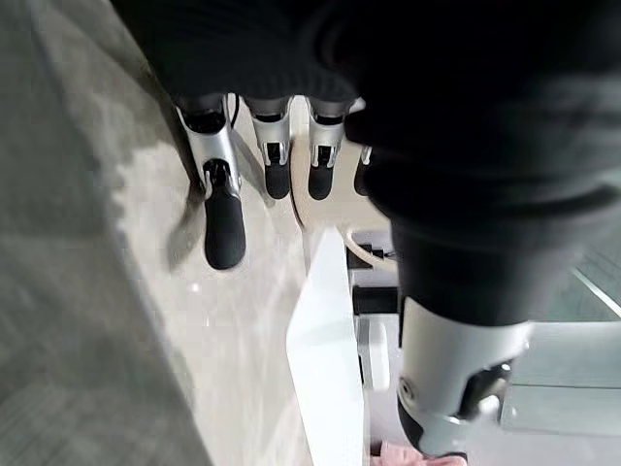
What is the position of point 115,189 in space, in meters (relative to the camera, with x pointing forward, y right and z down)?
(0.107, -0.069, -0.022)

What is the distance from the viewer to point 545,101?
4.7cm

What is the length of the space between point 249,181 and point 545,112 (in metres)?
0.17

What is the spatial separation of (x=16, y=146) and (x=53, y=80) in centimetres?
2.3

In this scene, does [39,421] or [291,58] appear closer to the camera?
[291,58]

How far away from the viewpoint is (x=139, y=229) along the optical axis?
0.379 ft

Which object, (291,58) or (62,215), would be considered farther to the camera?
(62,215)

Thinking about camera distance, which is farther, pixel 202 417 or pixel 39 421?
pixel 202 417

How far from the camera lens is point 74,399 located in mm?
96

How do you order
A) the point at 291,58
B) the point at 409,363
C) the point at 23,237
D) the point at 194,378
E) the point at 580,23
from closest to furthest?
the point at 580,23
the point at 291,58
the point at 23,237
the point at 409,363
the point at 194,378

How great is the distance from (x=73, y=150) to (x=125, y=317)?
2.27 inches

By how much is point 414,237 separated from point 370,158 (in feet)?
0.07

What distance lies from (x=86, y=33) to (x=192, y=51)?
6.2cm

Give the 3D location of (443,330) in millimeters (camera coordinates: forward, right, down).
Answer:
(92, 39, 24)

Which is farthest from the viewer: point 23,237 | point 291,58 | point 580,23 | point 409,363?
point 409,363

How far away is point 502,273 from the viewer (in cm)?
7.2

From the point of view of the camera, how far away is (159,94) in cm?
12.4

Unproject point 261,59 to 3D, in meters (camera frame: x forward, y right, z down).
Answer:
(0.063, -0.011, -0.040)

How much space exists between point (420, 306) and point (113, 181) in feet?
0.36

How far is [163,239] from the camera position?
12.6 cm

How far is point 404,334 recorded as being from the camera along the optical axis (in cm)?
10.9

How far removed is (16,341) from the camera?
3.27 inches

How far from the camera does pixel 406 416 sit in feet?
0.39
